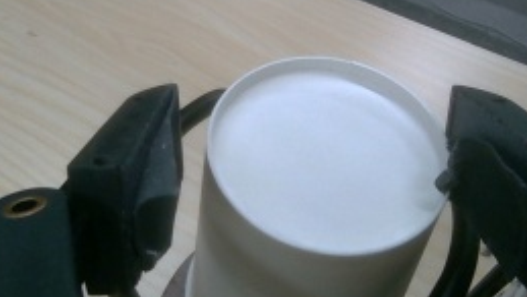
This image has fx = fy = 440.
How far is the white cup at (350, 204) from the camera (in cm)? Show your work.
Actual span ≈ 4.4 cm
Endpoints: (205, 185), (437, 216)
Apparent span = √((437 - 205)² + (216 - 185)²) = 234 px
Distance = focal length · actual span / apparent span = 440 · 4.4 / 234 = 8.3 cm
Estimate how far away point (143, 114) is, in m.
0.09
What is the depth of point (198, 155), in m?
0.27
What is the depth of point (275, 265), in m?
0.08
